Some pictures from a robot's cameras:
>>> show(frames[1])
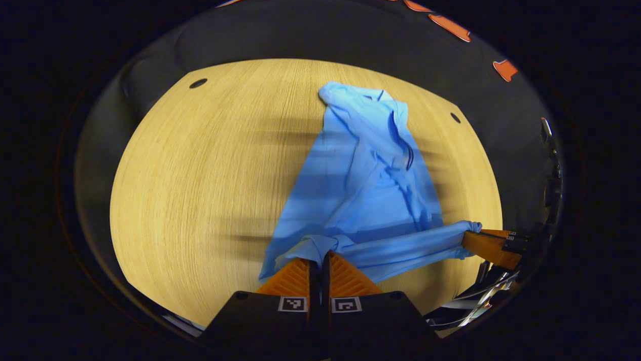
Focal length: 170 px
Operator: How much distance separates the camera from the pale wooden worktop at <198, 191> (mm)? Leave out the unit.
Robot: 191
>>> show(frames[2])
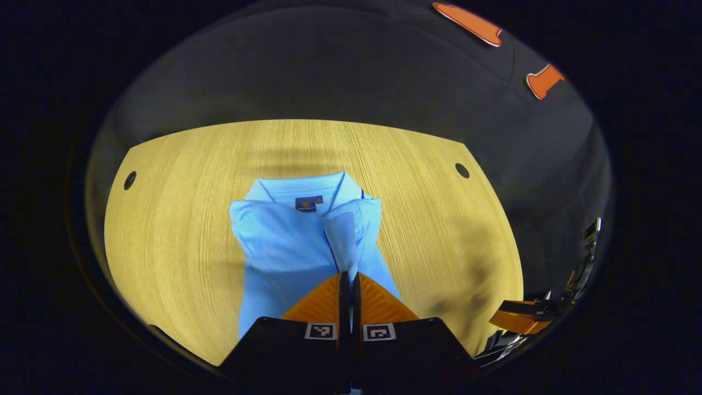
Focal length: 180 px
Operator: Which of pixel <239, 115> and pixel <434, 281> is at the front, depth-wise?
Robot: pixel <434, 281>
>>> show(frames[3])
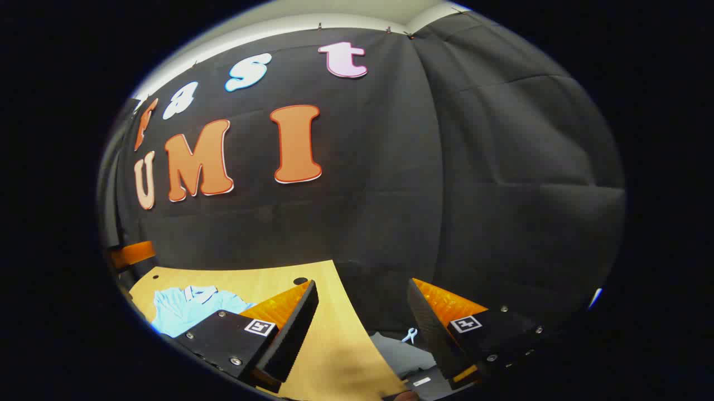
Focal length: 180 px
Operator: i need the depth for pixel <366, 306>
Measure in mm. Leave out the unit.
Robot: 779
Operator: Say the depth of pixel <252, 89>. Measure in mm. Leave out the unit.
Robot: 444
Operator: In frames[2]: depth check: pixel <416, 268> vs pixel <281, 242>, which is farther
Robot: pixel <416, 268>
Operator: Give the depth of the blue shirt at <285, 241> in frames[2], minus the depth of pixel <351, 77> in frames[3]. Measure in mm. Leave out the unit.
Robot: -337
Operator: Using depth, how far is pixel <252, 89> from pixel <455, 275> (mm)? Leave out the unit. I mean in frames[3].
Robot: 1200
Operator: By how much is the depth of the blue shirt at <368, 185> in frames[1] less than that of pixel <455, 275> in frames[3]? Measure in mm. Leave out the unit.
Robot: 425
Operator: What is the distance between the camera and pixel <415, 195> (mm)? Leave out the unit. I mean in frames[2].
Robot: 294
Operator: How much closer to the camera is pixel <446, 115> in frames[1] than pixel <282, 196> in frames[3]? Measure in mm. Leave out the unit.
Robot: 253
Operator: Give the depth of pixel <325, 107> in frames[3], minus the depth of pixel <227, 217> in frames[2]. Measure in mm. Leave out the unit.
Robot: 343
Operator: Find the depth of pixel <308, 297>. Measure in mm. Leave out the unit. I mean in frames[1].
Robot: 66
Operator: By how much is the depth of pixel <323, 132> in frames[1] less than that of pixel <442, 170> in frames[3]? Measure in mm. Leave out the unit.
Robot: 362
